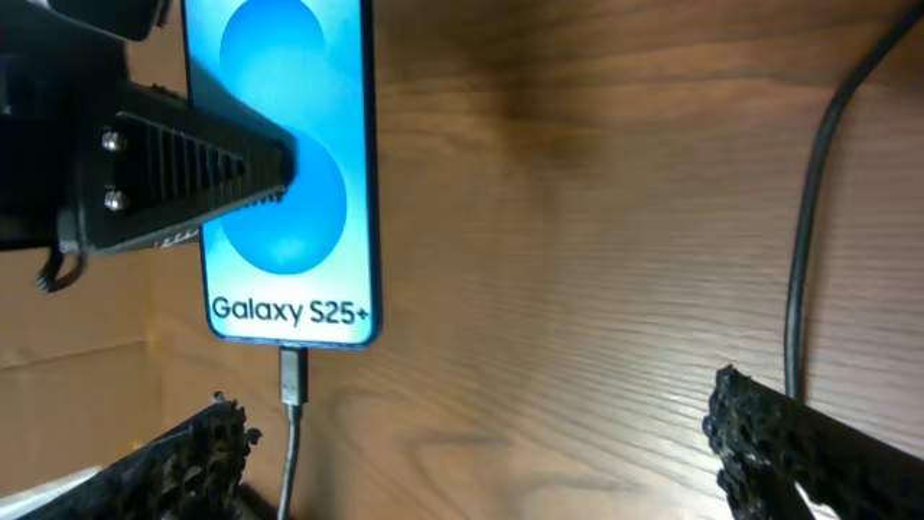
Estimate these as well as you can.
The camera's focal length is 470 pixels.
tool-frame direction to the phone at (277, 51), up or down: up
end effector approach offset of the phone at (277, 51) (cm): 10.4
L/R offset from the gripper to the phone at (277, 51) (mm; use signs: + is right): -63
